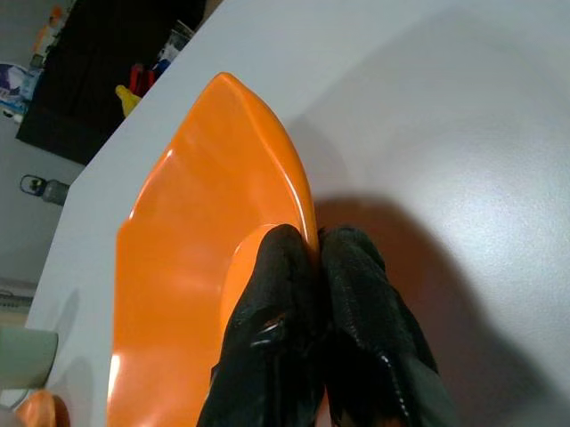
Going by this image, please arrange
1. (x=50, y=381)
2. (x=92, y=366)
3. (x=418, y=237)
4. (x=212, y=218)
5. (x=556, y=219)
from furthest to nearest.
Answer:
(x=50, y=381)
(x=92, y=366)
(x=212, y=218)
(x=418, y=237)
(x=556, y=219)

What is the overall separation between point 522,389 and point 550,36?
0.12 meters

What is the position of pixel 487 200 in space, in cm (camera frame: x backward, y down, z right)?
(-12.5, -0.4, 6.9)

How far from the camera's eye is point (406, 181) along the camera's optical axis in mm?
154

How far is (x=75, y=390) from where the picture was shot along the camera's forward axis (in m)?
0.41

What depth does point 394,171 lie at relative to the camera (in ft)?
0.53

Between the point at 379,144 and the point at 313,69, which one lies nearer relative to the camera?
the point at 379,144

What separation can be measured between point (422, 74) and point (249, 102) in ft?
0.31

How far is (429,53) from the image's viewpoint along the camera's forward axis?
170 mm

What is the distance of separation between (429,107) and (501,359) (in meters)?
0.10

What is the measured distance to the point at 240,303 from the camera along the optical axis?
71 mm

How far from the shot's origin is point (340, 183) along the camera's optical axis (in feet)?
0.62

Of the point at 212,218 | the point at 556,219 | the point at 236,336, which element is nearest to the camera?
the point at 236,336

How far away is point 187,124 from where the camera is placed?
7.16 inches

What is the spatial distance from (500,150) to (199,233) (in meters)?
0.16

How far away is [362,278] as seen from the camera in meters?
0.07

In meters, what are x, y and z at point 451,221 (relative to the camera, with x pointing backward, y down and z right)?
(-0.132, 0.003, 0.060)

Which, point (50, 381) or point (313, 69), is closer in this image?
point (313, 69)

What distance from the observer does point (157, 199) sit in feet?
0.72

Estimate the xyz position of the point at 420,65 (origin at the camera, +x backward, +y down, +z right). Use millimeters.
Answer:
(-171, -70, 64)

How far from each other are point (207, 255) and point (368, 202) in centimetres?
10.2

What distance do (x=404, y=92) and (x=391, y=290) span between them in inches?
5.18

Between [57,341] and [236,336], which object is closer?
[236,336]
